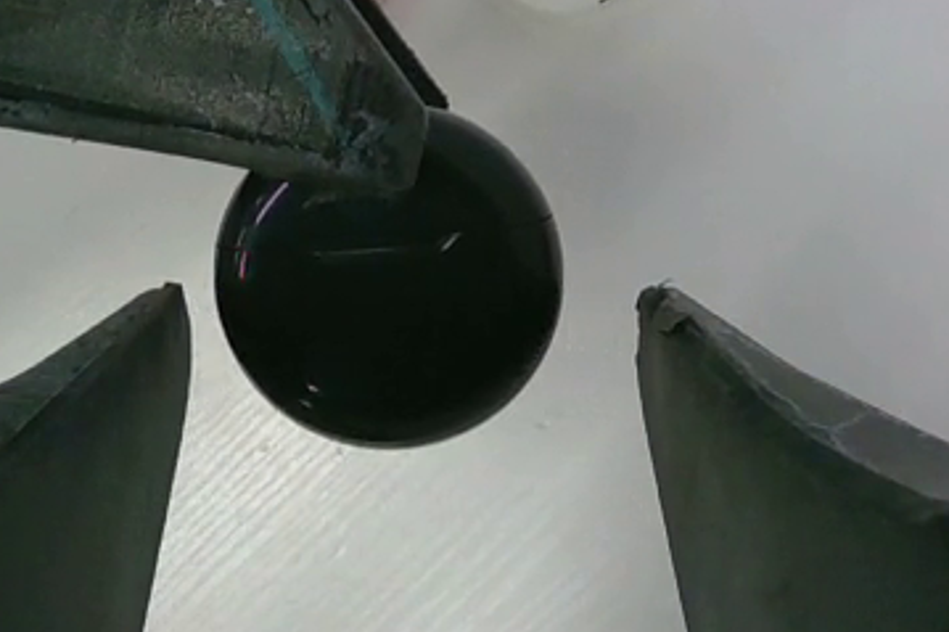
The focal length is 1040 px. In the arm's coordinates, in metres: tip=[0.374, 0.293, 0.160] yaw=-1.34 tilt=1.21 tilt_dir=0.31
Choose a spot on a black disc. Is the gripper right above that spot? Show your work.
Black disc: at (387, 318)
Where the gripper would land: (412, 307)
Gap right in the picture ~ -0.001 m
Gap up in the picture ~ -0.004 m
Picture right, in the arm's axes = (cos(yaw), sin(yaw)) = (cos(-1.34), sin(-1.34)) = (0.229, -0.973)
Picture up, in the arm's axes = (-sin(yaw), cos(yaw)) = (0.973, 0.229)
Move = gap right * picture right + gap up * picture up = -0.001 * (0.229, -0.973) + (-0.004) * (0.973, 0.229) = (-0.004, 0.000) m
New position = tip + move = (0.374, 0.293) + (-0.004, 0.000) = (0.370, 0.293) m
Length of the move = sqrt((-0.004)**2 + 0.000**2) = 0.004 m
Lined up (within 0.02 m)? 0.004 < 0.02, so yes
